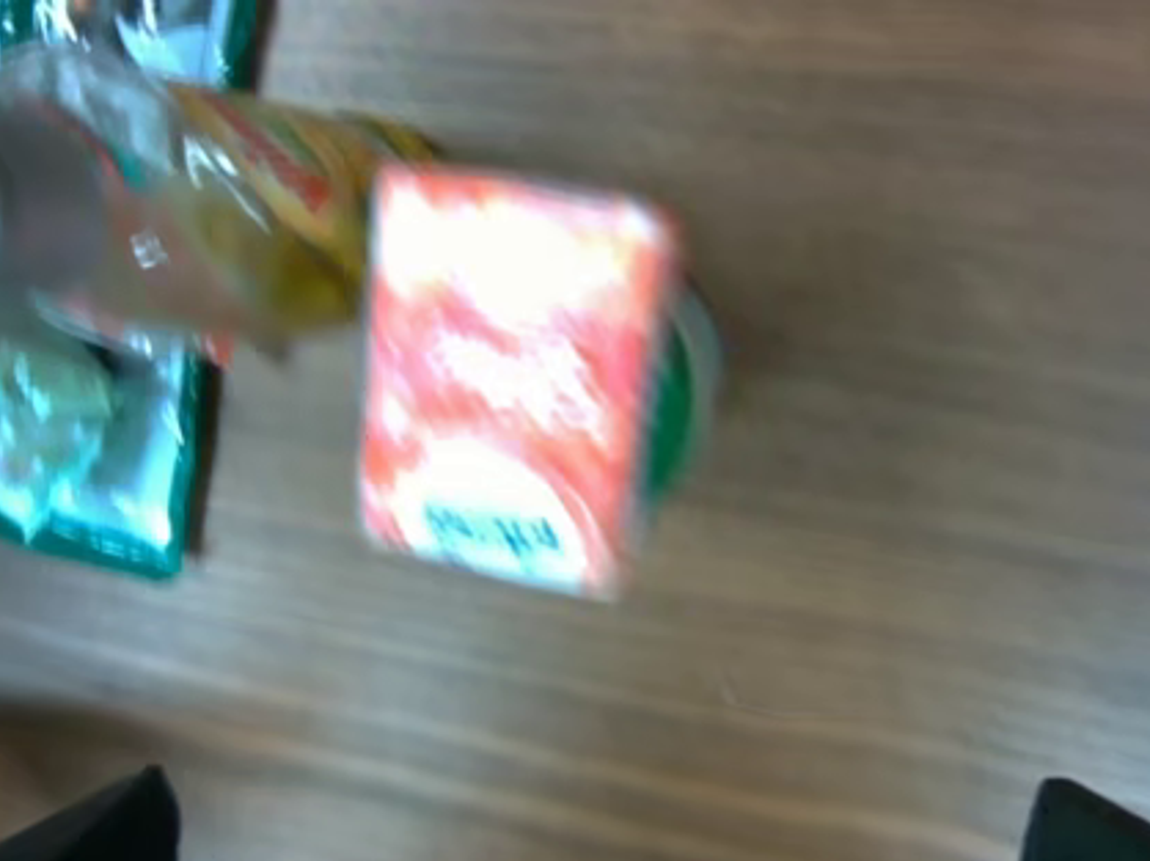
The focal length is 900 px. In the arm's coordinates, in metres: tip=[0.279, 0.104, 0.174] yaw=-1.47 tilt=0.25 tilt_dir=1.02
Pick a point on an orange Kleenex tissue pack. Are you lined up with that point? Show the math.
Orange Kleenex tissue pack: at (526, 265)
Where the gripper would land: (727, 443)
Offset right in the image ≈ -0.030 m
Offset up in the image ≈ 0.055 m
Image right, in the arm's axes = (cos(yaw), sin(yaw)) = (cos(-1.47), sin(-1.47)) = (0.101, -0.995)
Image up, in the arm's axes = (-sin(yaw), cos(yaw)) = (0.995, 0.101)
Move = offset right × image right + offset up × image up = -0.030 × (0.101, -0.995) + 0.055 × (0.995, 0.101) = (0.052, 0.035) m
New position = tip + move = (0.279, 0.104) + (0.052, 0.035) = (0.331, 0.139) m
Distance to move = √(0.052² + 0.035²) = 0.063 m
Lined up (within 0.02 m)? 0.063 ≥ 0.02, so no
